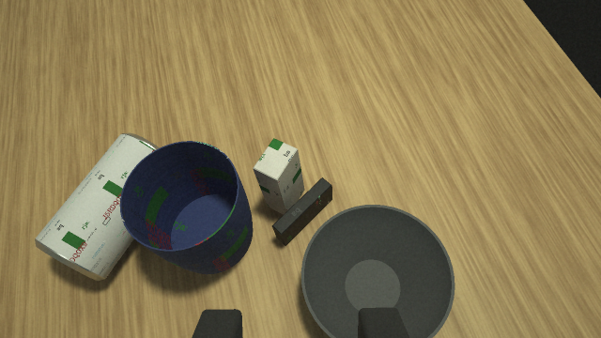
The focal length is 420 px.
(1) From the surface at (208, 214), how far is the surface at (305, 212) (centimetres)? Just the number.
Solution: 9.9
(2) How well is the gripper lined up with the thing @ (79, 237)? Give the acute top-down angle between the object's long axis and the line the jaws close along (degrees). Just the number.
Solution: 62
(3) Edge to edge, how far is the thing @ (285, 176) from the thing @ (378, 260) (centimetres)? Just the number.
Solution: 4.2
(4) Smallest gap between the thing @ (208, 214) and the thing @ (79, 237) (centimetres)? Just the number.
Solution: 0.9
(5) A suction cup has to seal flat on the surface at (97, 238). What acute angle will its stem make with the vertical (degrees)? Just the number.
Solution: 47
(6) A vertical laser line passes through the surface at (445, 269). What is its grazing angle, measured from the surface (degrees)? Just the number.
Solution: 29
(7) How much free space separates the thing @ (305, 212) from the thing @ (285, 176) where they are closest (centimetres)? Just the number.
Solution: 0.7
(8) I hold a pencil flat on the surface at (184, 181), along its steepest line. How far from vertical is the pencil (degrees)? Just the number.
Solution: 5
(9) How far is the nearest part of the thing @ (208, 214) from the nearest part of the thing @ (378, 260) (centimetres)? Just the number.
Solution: 5.3
